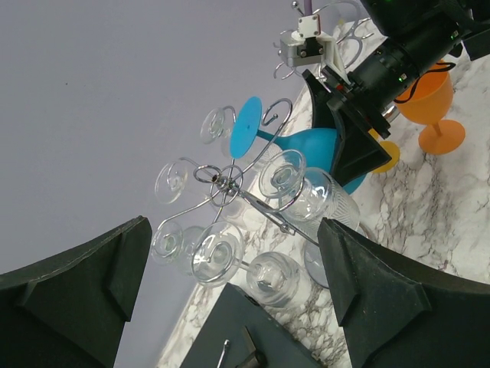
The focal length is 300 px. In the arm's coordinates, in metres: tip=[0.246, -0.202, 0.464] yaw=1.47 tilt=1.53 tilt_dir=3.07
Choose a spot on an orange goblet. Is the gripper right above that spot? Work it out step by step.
Orange goblet: at (429, 103)
Going straight down, the gripper lands at: (442, 346)
Offset right in the picture ≈ 0.121 m (as if seen from straight overhead; perspective puts the point's pixel left of the landing spot)
Offset up in the picture ≈ 0.288 m
Picture right, in the arm's axes = (cos(yaw), sin(yaw)) = (cos(1.47), sin(1.47)) = (0.101, 0.995)
Picture up, in the arm's axes = (-sin(yaw), cos(yaw)) = (-0.995, 0.101)
Move = offset right · picture right + offset up · picture up = 0.121 · (0.101, 0.995) + 0.288 · (-0.995, 0.101) = (-0.274, 0.149) m
Goal = tip + move = (0.246, -0.202) + (-0.274, 0.149) = (-0.028, -0.053) m
Distance to move = √((-0.274)² + 0.149²) = 0.312 m
Lined up (within 0.02 m)? 0.312 ≥ 0.02, so no
